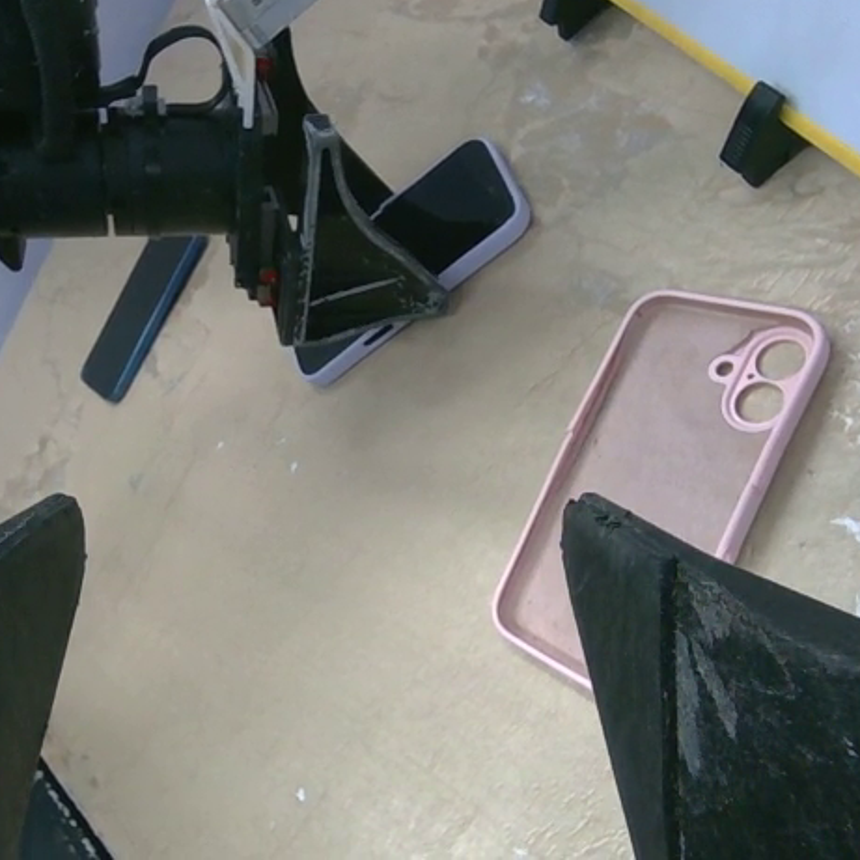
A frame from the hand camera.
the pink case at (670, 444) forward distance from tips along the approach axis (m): 0.103
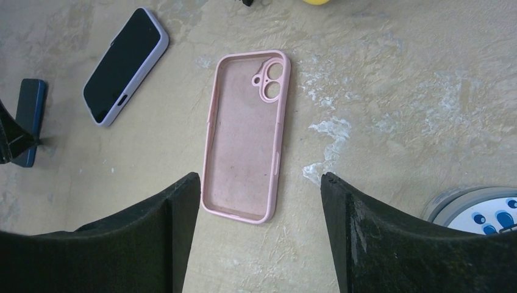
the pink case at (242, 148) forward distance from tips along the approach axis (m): 0.075
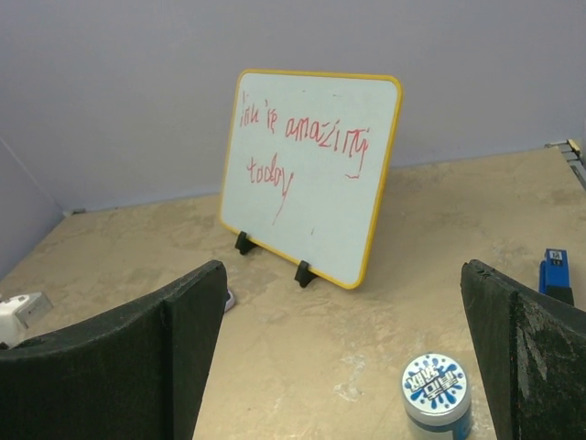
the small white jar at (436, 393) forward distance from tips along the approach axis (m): 0.023
